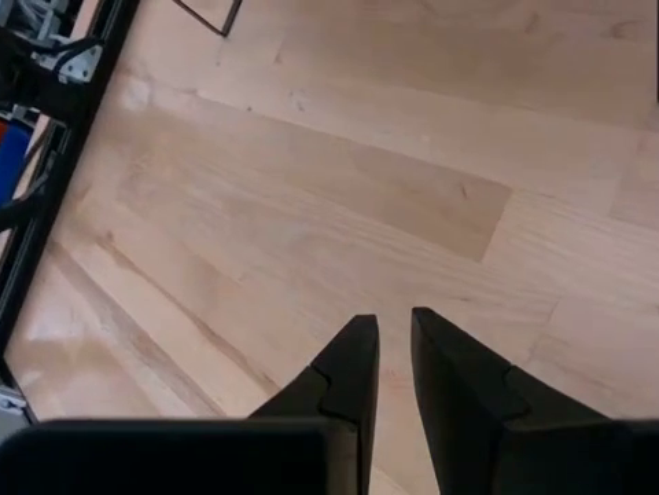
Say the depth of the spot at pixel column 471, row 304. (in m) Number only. 0.253
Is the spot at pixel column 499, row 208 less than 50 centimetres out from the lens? Yes.
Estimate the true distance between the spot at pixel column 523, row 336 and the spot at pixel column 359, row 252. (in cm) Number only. 12.2
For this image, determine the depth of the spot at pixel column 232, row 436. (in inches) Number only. 1.4
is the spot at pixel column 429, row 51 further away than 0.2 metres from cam Yes.
